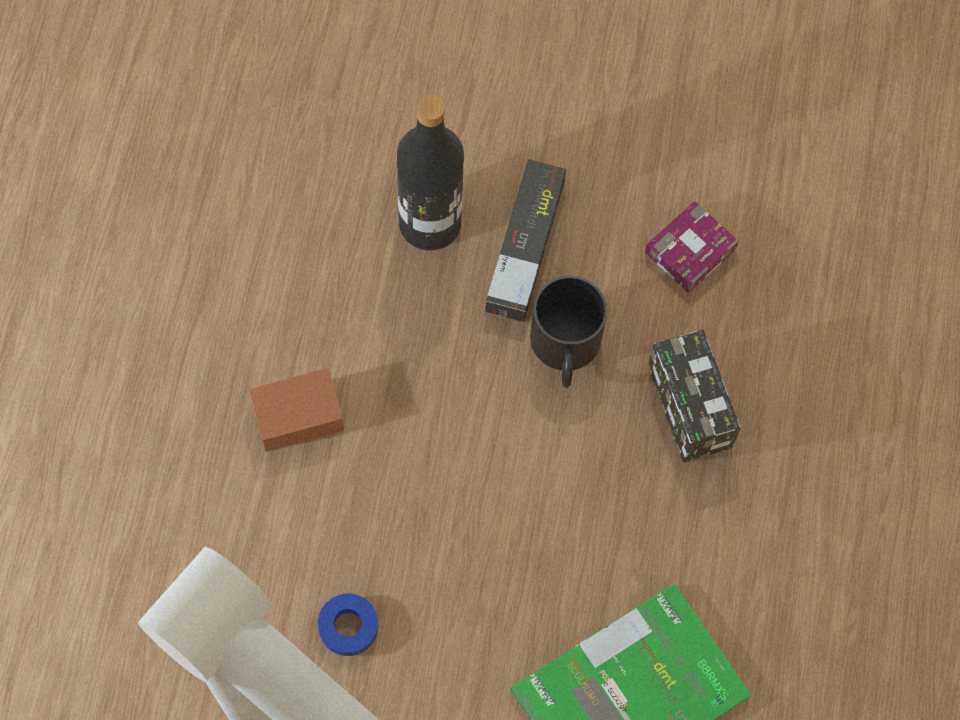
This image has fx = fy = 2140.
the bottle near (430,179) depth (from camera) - 240 cm
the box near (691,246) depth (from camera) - 256 cm
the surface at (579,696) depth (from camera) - 238 cm
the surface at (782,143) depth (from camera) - 264 cm
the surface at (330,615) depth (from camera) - 240 cm
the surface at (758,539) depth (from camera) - 246 cm
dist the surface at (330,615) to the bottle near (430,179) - 50 cm
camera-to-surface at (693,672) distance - 239 cm
